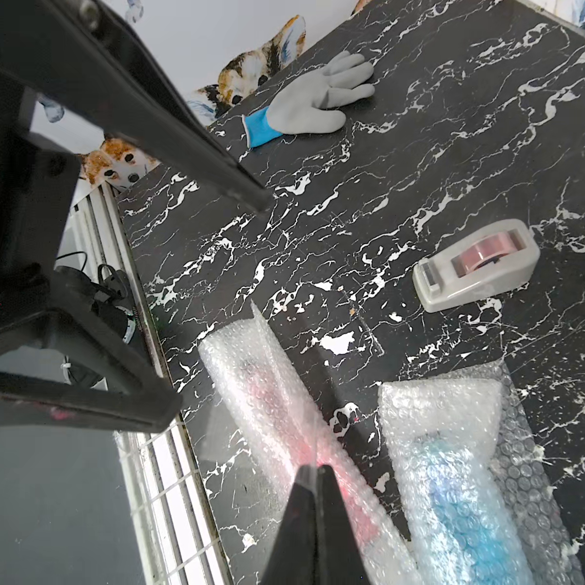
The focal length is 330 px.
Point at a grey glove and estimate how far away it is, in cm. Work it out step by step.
Position in the image: (315, 104)
Edges: (248, 143), (372, 72)
Size in the image = √((372 − 248)² + (143 − 72)²) = 143 px
Real size ≈ 22.6 cm
Depth = focal length × real size / size in the image = 330 × 22.6 / 143 = 52.2 cm
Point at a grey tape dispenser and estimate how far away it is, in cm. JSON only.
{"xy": [477, 266], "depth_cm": 33.2}
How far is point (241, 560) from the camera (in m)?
0.349
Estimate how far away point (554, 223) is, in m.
0.372
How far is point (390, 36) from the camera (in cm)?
54.8
